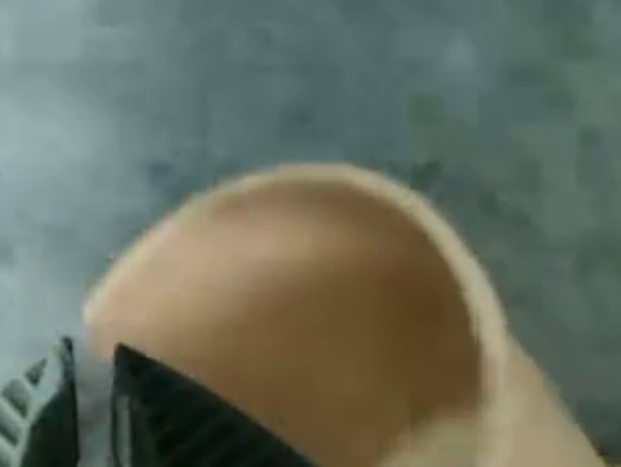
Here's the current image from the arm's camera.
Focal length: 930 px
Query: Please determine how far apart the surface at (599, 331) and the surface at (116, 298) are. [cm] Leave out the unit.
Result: 9.1
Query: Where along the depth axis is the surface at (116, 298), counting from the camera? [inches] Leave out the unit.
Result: 6.1
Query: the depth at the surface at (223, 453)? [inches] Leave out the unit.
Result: 4.2
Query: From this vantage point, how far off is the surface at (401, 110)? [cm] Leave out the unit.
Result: 15.2
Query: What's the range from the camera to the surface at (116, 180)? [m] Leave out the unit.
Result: 0.149
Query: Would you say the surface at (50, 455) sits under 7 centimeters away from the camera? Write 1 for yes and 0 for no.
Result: 0
